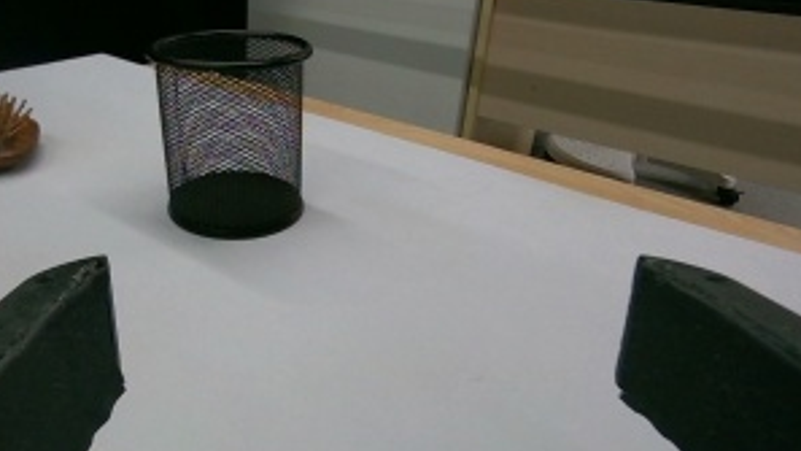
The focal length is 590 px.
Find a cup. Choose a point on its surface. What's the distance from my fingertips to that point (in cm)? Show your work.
Where the fingertips would meet: pixel (363, 279), depth ≈ 11.2 cm
Cup: pixel (227, 71), depth ≈ 28.6 cm
Forward = object depth − fingertip depth = 28.6 − 11.2 = 17.4 cm
Right of the fingertips ≈ -5.2 cm
Down from the fingertips ≈ -9.1 cm
Total distance = √(forward² + right² + down²) = √(17.4² + (-5.2)² + (-9.1)²) = 20.3 cm
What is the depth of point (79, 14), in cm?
148.7
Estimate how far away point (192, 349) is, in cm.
24.7
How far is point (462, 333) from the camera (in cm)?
26.4
